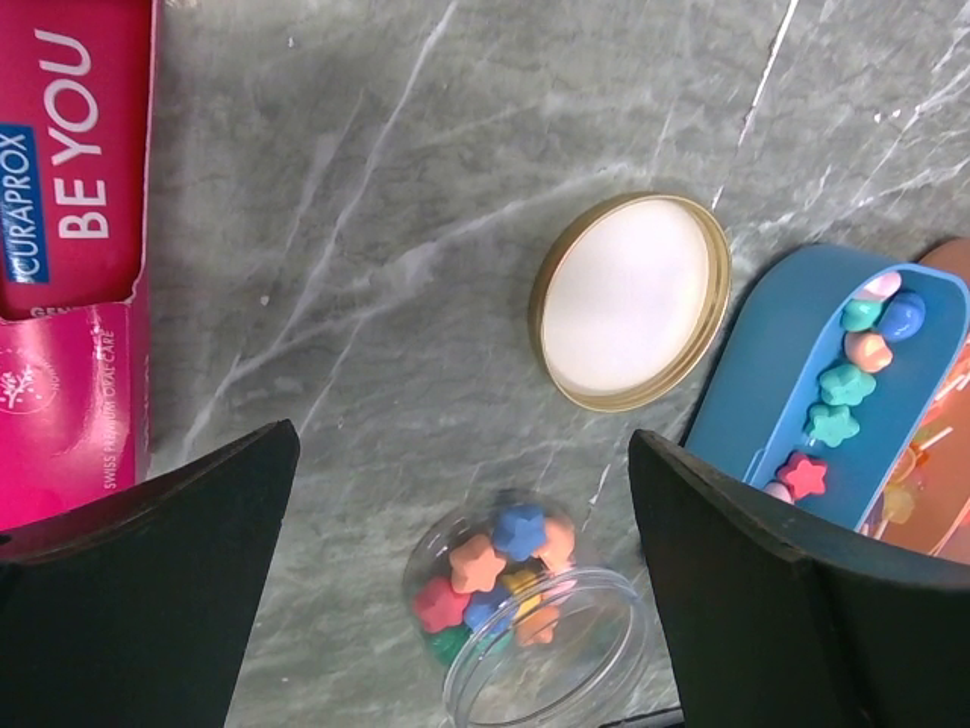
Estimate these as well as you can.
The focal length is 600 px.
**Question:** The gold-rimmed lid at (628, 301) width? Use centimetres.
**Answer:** 8.5 centimetres

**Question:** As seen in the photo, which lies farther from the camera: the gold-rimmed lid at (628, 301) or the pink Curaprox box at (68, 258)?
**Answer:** The gold-rimmed lid

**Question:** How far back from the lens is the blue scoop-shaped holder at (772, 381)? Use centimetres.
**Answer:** 23.4 centimetres

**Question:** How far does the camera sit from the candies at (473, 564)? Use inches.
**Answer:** 9.2 inches

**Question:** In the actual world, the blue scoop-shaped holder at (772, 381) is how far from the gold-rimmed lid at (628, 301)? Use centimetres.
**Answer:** 6.7 centimetres

